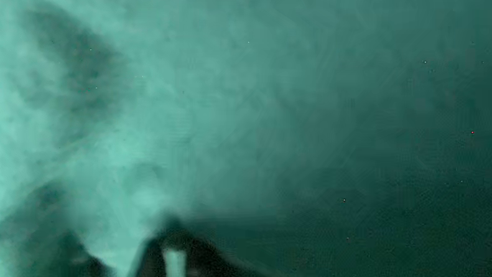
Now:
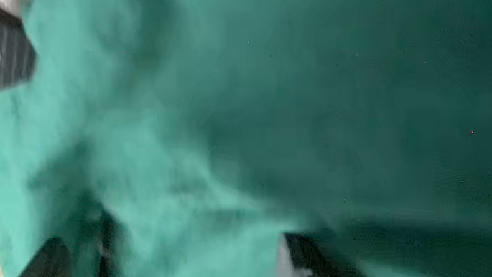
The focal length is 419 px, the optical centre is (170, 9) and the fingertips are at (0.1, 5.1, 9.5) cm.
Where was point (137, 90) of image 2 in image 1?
[94, 134]
